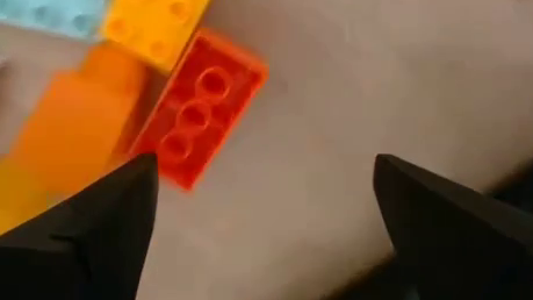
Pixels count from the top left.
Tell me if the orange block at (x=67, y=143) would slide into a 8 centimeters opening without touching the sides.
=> Yes
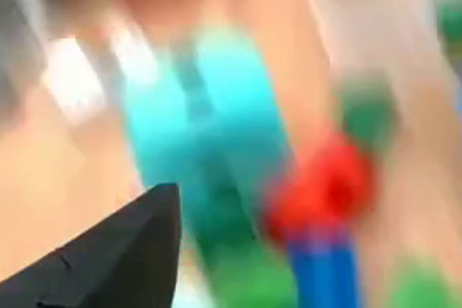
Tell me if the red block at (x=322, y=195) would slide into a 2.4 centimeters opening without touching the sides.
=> No
